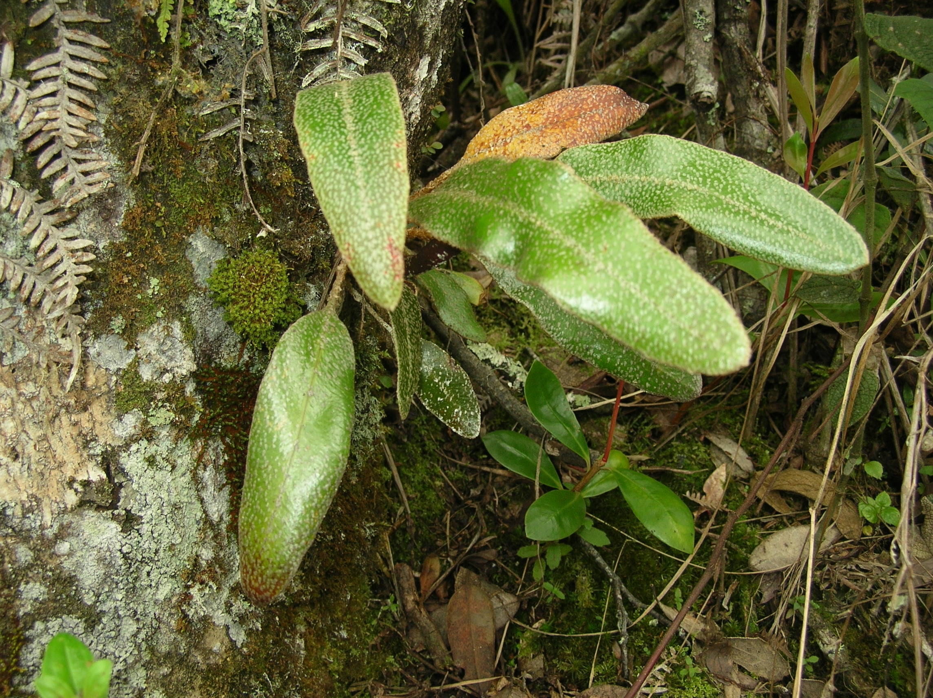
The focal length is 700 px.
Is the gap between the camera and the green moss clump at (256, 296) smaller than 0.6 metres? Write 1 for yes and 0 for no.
1
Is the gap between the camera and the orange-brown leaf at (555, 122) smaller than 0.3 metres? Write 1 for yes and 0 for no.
1
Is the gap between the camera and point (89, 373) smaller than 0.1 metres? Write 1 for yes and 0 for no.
0
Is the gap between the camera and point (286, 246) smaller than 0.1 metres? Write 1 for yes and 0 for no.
0
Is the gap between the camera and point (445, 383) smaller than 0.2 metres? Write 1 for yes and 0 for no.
0
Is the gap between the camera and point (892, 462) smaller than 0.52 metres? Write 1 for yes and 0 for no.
1
